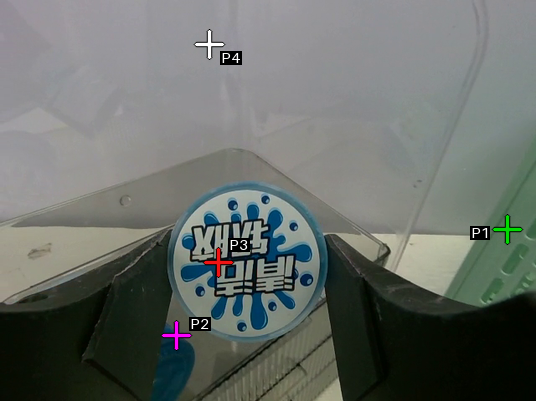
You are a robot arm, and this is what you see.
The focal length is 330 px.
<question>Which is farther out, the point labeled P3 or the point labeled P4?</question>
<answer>The point labeled P4</answer>
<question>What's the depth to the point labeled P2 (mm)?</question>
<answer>Approximately 168 mm</answer>
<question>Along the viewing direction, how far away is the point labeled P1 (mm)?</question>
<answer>Approximately 214 mm</answer>
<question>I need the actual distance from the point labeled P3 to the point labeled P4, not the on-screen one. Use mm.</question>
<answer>Approximately 285 mm</answer>
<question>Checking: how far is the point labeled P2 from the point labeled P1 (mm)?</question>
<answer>Approximately 217 mm</answer>
